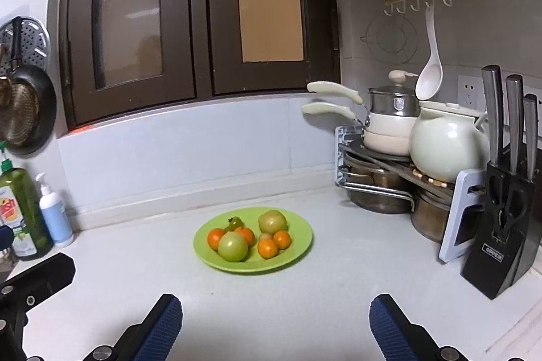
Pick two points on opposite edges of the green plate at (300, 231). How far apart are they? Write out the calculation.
True size ~ 21.8 cm
Opposite edges: (193, 240), (312, 240)
Size in pixels = 312 - 193 = 119 px
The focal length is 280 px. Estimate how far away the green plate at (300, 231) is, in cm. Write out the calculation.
Depth = focal length * true size / size in pixels = 280 * 21.8 / 119 = 51.3 cm
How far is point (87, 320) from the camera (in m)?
0.331
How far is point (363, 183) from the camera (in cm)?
57.3
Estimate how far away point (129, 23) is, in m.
0.489
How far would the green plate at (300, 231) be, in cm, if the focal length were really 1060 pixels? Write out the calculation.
Depth = focal length * true size / size in pixels = 1060 * 21.8 / 119 = 194.2 cm
